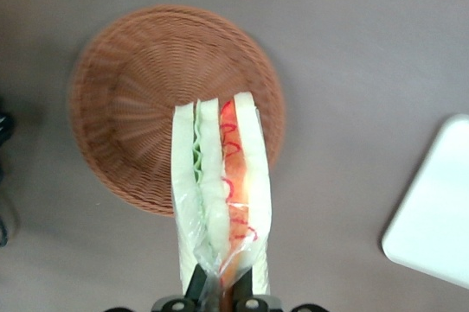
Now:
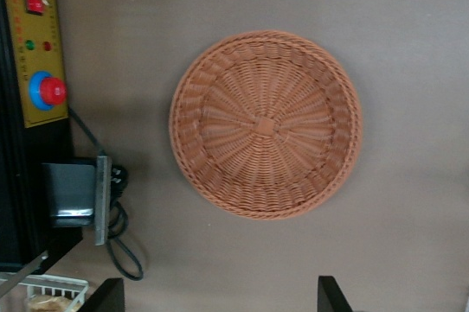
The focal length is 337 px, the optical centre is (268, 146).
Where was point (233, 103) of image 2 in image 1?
[153, 79]
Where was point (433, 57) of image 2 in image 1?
[373, 92]
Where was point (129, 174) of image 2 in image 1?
[16, 125]
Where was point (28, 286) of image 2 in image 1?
out of view
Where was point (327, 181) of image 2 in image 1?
hidden
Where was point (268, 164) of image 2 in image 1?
hidden
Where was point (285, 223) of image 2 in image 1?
hidden
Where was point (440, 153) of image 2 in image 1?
[355, 189]
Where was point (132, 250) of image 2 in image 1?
[0, 211]
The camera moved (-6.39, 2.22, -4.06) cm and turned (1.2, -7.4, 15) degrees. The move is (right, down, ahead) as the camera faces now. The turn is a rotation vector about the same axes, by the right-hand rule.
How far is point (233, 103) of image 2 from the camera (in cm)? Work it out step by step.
Same point in image 1: (153, 79)
Lens distortion: small
With the camera's turn undone = (153, 79) rotated by (-1.2, 7.4, -15) degrees = (188, 114)
Parallax in x = 188 - 233 = -45 px
Pixels from centre = 188 - 268 = -80 px
Depth = (focal length * move right - pixels from centre * move ahead) / parallax = (337 * (-6.39) - (-80) * (-4.06)) / (-45) = (-2153.43 - 324.8) / (-45) = -2478.23 / (-45) = 55.1 cm
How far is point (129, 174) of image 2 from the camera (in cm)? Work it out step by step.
Same point in image 1: (16, 125)
Lens distortion: small
With the camera's turn undone = (16, 125) rotated by (-1.2, 7.4, -15) degrees = (81, 189)
Parallax in x = 81 - 129 = -48 px
Pixels from centre = 81 - 268 = -187 px
Depth = (focal length * move right - pixels from centre * move ahead) / parallax = (337 * (-6.39) - (-187) * (-4.06)) / (-48) = (-2153.43 - 759.22) / (-48) = -2912.65 / (-48) = 60.7 cm
